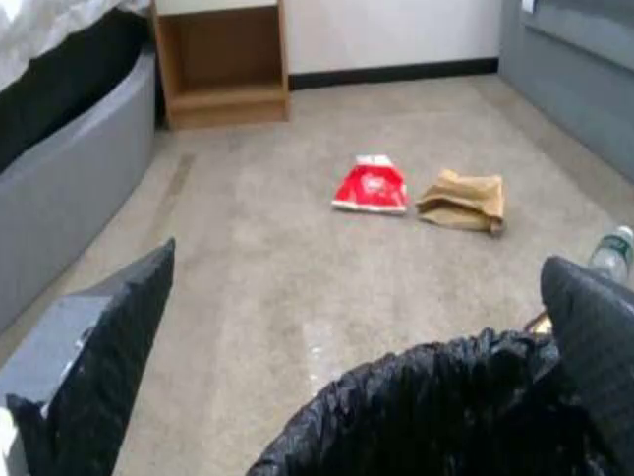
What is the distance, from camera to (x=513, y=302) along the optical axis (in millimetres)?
787

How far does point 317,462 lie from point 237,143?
1.27 meters

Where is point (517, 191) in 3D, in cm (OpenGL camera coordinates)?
(46.1, 8.0, -110.1)

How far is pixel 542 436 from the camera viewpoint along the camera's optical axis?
264 millimetres

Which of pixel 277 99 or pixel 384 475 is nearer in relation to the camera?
pixel 384 475

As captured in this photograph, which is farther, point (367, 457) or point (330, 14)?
point (330, 14)

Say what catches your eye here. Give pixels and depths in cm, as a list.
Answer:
- crinkly black bag [448, 468]: 27.7 cm
- red-white snack packet [372, 184]: 106.5 cm

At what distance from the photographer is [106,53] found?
1.23 m

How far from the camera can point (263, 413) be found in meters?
0.63

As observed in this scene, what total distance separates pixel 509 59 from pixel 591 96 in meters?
0.58

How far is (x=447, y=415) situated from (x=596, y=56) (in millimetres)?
1166

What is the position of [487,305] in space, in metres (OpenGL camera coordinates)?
(0.280, -0.083, -0.782)

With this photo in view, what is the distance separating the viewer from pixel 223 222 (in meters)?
1.06

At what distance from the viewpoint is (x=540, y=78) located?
1.51 metres

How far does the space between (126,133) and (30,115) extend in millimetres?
290

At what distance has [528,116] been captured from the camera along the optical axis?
4.899 feet

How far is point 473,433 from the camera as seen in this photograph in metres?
0.27
